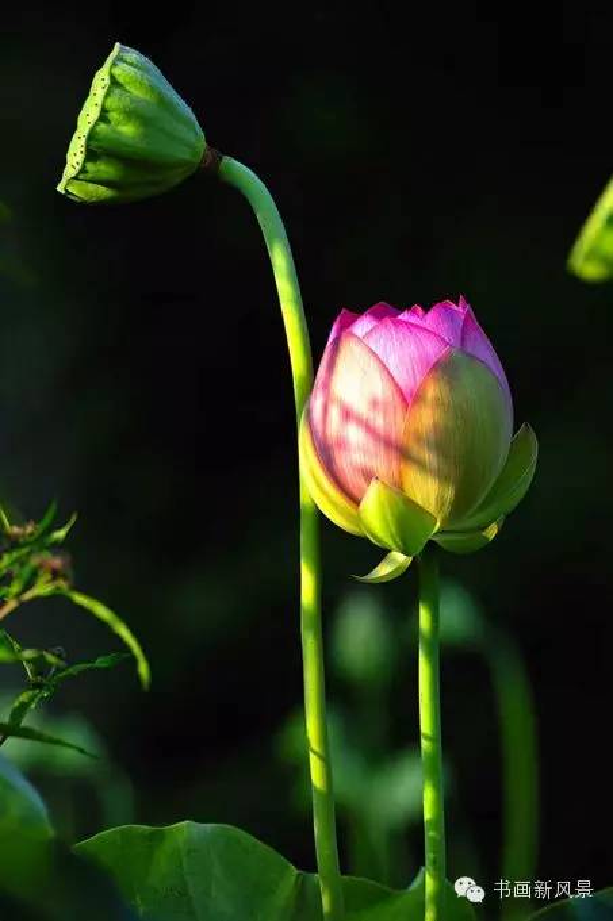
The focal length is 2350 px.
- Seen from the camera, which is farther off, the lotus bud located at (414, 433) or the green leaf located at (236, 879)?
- I'd go with the green leaf.
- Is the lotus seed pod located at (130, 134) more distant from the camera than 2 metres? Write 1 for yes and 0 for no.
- 0
